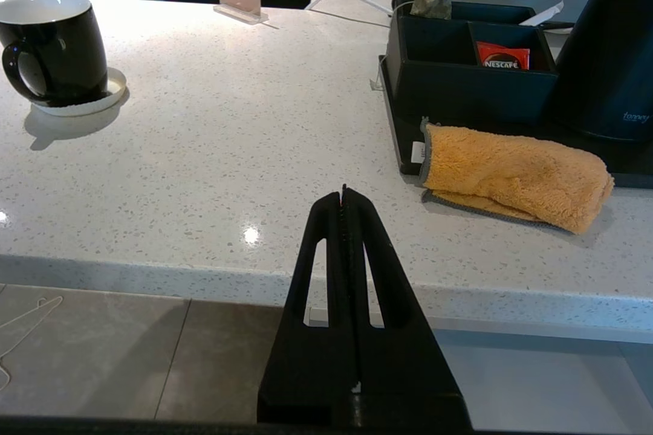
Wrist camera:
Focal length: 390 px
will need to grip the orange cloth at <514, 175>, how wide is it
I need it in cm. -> about 6.8 centimeters
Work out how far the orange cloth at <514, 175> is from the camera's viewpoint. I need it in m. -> about 0.315 meters
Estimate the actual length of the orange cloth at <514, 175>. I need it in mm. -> about 155 millimeters
